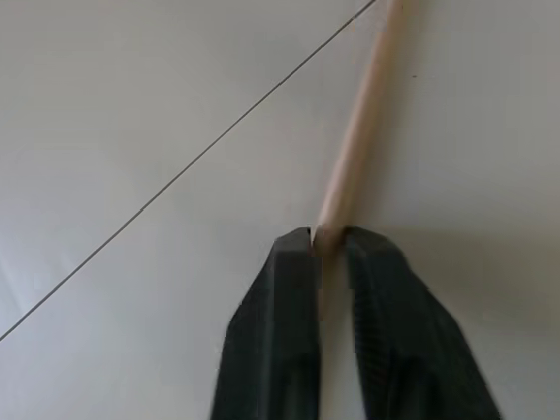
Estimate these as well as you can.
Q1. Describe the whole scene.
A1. Two dark gripper fingers reach in from the bottom of the view, with a slim beige stick between their tips. The stick is over a pale, mostly bare surface that has a thin dark line crossing the left side.

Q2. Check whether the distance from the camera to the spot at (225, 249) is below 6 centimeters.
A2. no

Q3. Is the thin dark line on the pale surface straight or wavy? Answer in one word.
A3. Straight

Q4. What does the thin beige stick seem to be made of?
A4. Wood

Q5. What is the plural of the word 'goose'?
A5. Geese

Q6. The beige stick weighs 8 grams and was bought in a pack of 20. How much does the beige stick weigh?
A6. 8 grams

